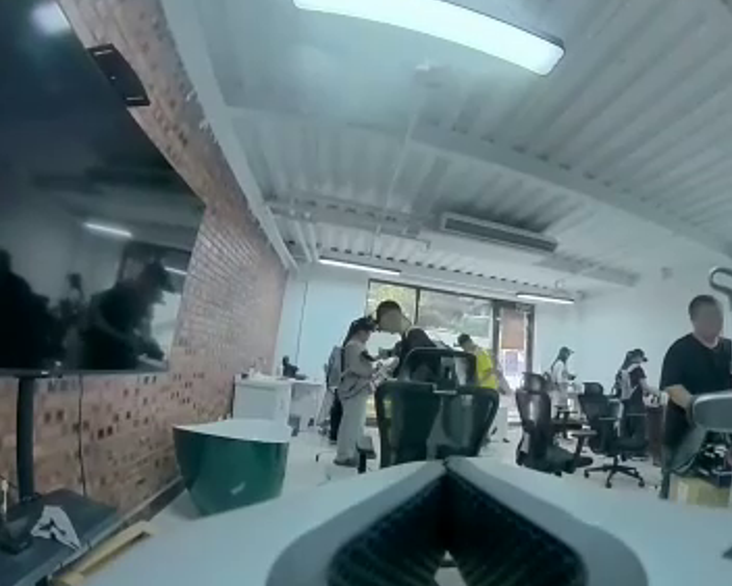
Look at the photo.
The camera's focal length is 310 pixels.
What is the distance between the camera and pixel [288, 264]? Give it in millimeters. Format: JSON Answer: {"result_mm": 5379}
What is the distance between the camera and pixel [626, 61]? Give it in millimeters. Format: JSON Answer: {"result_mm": 1234}
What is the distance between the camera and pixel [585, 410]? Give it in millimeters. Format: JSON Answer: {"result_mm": 3175}
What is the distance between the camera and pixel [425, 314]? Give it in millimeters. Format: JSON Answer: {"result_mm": 5013}
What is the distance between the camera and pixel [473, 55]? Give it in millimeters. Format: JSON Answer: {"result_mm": 1638}
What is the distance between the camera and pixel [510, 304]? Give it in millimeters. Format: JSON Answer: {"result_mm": 4816}
